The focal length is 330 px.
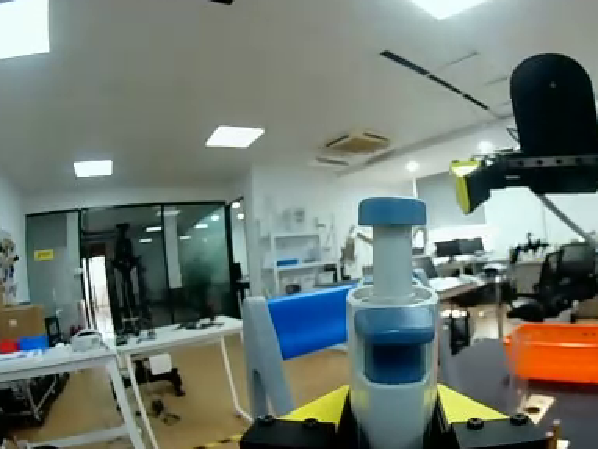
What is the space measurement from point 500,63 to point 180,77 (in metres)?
2.760

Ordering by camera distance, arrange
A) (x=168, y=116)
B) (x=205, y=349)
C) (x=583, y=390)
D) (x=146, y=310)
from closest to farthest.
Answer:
(x=583, y=390)
(x=146, y=310)
(x=168, y=116)
(x=205, y=349)

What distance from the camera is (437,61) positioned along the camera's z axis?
245.0cm

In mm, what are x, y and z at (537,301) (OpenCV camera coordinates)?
(1725, 543, 1930)

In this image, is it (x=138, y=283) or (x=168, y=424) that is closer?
(x=168, y=424)

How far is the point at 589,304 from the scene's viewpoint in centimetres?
265.4

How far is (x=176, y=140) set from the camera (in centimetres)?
388.2

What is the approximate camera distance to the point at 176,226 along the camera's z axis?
5.795 meters

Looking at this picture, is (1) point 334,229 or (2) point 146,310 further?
(1) point 334,229

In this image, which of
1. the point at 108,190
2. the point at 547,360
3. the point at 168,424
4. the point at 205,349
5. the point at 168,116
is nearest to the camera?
the point at 547,360

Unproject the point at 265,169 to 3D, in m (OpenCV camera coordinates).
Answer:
(-0.568, -0.883, 5.358)

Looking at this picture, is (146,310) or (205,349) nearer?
(146,310)

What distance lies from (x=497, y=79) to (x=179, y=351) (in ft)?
16.593

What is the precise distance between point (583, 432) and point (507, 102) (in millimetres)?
3780

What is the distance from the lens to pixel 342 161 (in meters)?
5.386

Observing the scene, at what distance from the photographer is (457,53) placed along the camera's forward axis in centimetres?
229.3

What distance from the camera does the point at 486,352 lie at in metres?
0.736

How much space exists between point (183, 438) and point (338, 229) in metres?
4.419

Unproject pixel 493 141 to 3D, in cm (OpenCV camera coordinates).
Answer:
(273.3, -130.0, 413.9)

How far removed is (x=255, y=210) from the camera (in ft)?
16.938

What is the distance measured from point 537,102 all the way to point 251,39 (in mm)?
2445

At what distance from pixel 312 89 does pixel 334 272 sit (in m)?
3.156

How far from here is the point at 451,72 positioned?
2608 millimetres
